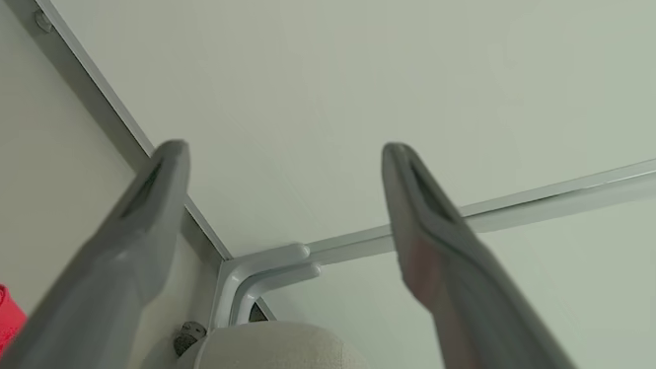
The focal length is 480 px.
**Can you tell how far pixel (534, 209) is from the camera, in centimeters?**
92.4

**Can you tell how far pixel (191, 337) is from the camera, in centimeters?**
88.1

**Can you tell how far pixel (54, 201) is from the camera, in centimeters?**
68.8

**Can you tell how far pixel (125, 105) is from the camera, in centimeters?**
77.7

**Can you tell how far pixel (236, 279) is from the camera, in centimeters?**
100.6

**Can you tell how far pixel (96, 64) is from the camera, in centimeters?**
72.8

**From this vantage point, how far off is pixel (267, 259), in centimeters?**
100.7

